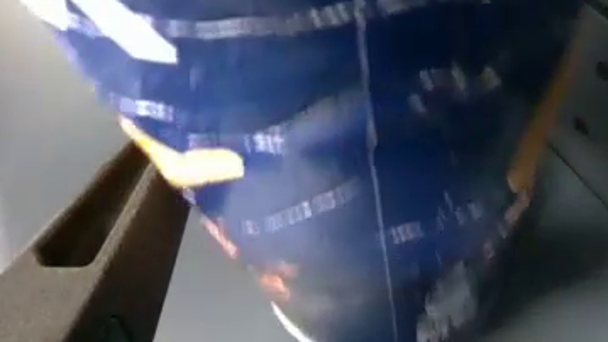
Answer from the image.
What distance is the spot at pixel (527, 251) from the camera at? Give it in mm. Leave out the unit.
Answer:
164
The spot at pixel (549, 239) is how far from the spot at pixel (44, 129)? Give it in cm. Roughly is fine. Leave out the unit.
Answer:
18
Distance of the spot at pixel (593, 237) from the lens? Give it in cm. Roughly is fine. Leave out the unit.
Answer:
16
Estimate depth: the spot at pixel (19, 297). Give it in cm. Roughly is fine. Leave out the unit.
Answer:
8
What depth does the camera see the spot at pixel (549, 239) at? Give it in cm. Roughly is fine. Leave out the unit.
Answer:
16
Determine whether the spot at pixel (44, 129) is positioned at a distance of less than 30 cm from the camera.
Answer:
Yes.
